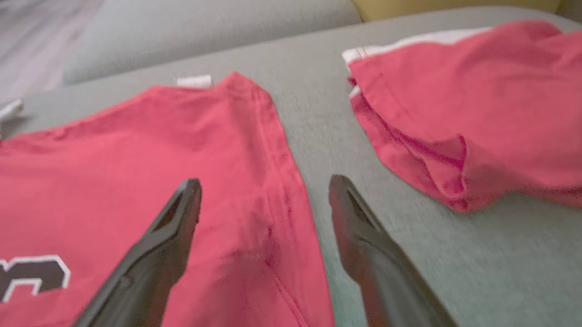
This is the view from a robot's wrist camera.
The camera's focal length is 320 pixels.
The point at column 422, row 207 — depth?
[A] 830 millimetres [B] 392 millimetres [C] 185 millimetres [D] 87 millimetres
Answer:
C
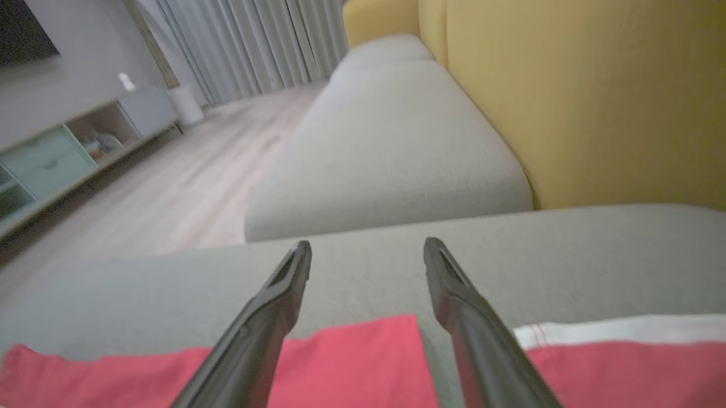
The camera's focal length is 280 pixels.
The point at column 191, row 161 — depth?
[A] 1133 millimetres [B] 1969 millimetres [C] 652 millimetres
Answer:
B
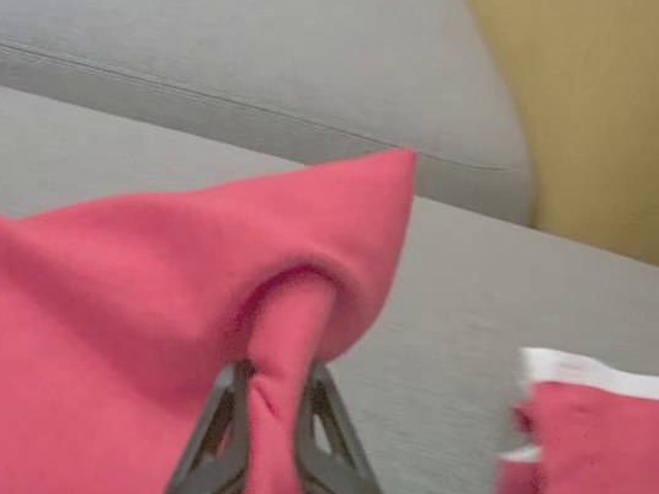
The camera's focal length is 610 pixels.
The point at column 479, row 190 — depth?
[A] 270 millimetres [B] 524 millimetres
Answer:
B
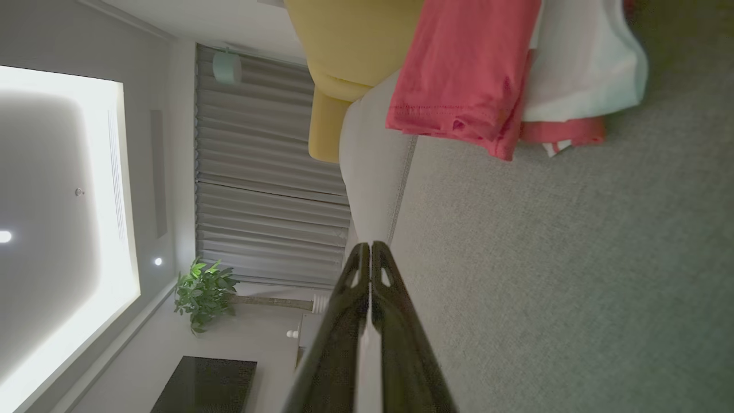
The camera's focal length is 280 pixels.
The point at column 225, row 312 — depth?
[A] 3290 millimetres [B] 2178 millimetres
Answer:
A
